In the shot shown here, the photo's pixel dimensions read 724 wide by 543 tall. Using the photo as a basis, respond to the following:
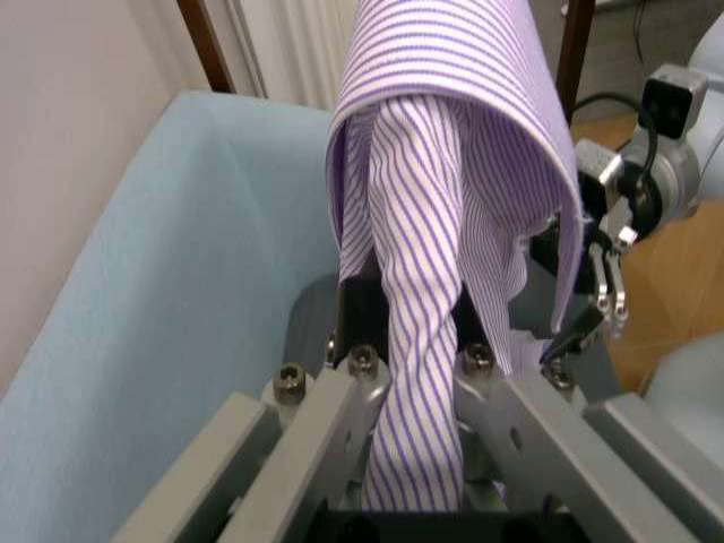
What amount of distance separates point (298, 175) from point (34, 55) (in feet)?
1.245

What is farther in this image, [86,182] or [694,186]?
[86,182]

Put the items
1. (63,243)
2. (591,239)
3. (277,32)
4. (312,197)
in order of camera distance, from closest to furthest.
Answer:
(591,239) < (63,243) < (312,197) < (277,32)

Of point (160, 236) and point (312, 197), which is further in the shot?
point (312, 197)

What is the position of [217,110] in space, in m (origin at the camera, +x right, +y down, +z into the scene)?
(-0.255, -0.221, 0.657)

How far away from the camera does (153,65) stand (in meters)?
0.694

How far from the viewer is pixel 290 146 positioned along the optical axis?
2.200 ft

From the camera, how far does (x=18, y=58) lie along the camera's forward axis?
0.442 meters

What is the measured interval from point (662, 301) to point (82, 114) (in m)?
1.433

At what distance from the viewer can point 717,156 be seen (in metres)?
0.368

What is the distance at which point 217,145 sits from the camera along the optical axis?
2.085 ft

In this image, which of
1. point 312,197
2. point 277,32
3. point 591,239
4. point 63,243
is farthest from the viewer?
point 277,32

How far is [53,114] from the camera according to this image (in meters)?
0.481

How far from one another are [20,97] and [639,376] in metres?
1.347

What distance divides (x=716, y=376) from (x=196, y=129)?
107.3cm

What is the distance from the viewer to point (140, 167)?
550 mm

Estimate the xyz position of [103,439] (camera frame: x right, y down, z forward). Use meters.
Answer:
(-0.266, 0.129, 0.377)

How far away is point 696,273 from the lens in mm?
1099

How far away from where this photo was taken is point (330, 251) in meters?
0.775

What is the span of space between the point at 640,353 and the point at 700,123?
0.839 m

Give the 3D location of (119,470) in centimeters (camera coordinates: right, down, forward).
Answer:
(-25.5, 15.6, 38.6)

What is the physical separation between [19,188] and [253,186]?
13.02 inches
